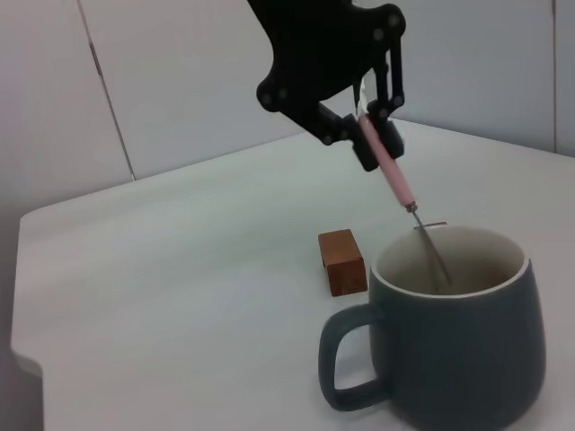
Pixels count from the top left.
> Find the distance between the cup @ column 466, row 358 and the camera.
Relative to the camera, the cup @ column 466, row 358 sits at a depth of 26.7 cm.
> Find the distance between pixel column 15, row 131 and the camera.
Relative to the camera, pixel column 15, row 131 sits at a depth of 73.9 cm.
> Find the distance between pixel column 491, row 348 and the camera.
Relative to the camera, pixel column 491, row 348 sits at a depth of 26.6 cm.
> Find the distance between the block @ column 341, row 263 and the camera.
Relative to the camera, the block @ column 341, row 263 sits at a depth of 41.8 cm.
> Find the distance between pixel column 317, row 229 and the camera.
Relative to the camera, pixel column 317, row 229 sits at a depth of 55.8 cm.
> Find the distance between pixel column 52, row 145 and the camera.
Relative to the camera, pixel column 52, row 145 sits at a depth of 76.5 cm.
